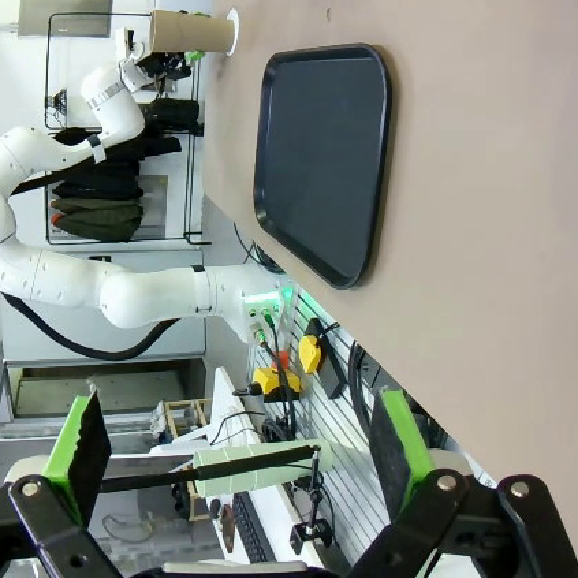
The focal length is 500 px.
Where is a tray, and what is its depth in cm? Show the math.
Pixel: (327, 99)
Edge pixels: (312, 269), (330, 48)
Apparent span = √((330 - 312)² + (269 - 48)²) = 222 px
Real span ≈ 26.6 cm
Distance = focal length × real span / apparent span = 500 × 26.6 / 222 = 59.9 cm
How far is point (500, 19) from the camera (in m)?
0.292
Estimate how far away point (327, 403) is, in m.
0.887
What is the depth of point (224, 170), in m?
0.987
